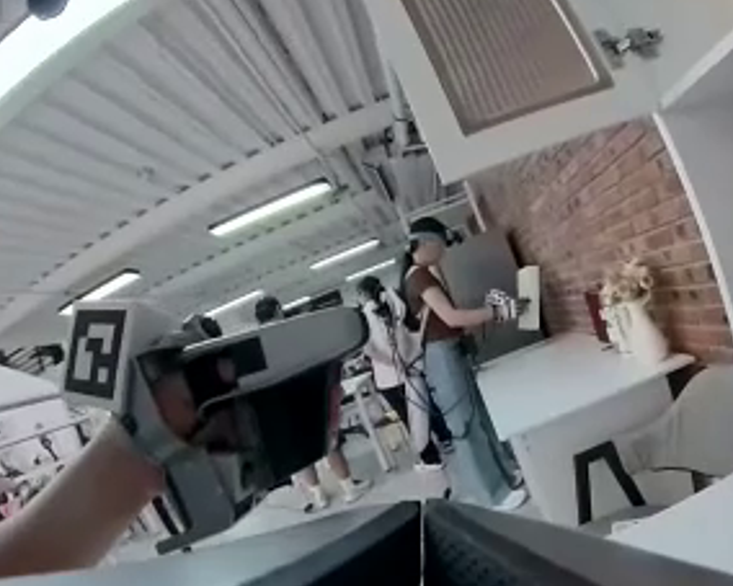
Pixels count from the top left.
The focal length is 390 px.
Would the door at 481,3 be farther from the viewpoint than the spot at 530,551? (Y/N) Y
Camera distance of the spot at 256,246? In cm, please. 401.8cm
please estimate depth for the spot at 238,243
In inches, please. 158.1in
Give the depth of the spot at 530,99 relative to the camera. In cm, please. 42.6cm
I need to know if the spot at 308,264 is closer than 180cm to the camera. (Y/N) N
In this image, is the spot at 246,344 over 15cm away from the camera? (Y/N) Y
